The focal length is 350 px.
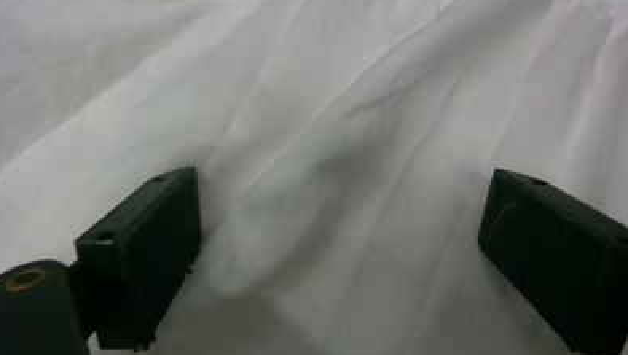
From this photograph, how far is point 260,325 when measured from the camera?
4.44 inches

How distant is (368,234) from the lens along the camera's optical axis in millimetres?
122

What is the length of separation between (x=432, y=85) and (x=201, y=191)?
0.106 m

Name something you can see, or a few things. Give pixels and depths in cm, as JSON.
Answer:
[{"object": "skirt", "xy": [343, 131], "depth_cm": 13.4}]

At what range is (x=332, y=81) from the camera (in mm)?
149

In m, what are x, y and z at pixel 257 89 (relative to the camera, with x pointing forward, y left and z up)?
(0.143, 0.024, 0.037)

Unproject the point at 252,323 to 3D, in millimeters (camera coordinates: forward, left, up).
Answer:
(113, 20, -48)

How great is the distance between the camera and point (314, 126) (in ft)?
0.451

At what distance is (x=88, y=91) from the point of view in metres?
0.143

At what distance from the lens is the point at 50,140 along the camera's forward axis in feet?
0.443

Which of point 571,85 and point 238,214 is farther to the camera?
point 571,85

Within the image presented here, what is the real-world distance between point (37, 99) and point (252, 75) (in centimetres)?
8.9

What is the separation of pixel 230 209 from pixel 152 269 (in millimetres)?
40

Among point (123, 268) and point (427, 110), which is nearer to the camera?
point (123, 268)

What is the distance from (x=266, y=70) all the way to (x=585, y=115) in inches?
5.40

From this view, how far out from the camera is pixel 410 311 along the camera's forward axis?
116 mm

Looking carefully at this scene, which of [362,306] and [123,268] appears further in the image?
[362,306]

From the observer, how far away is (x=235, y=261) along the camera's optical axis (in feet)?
0.348
